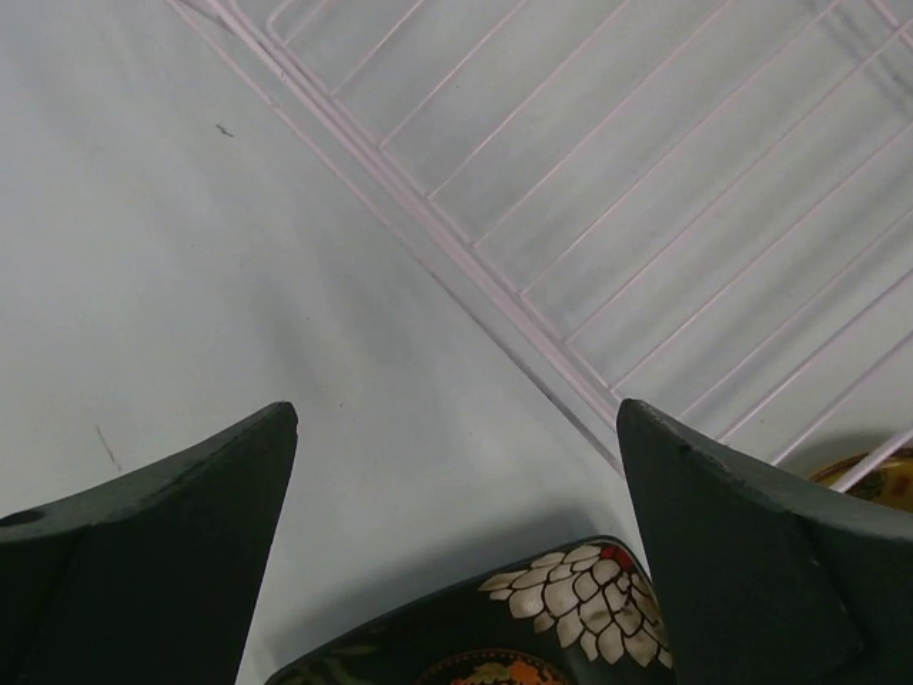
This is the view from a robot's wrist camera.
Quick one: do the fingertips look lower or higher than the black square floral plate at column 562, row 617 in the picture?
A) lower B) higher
B)
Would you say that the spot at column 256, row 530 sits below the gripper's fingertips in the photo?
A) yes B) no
A)
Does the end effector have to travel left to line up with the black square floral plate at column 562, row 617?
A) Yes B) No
B)
